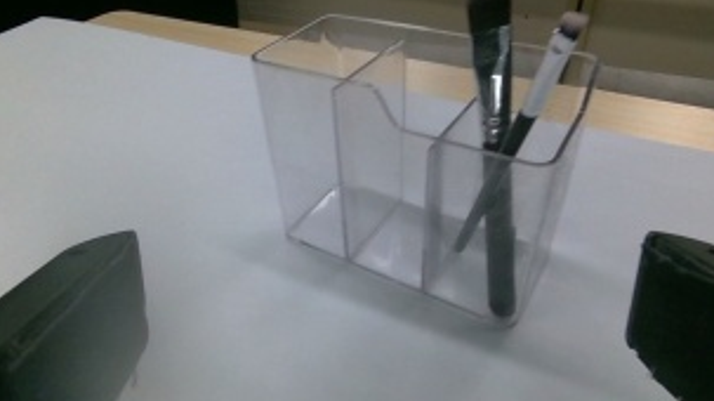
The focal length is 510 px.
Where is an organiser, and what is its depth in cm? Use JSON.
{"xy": [382, 163], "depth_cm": 20.4}
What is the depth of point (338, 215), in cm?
24.2
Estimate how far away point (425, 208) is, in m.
0.205
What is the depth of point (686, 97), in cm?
126.5
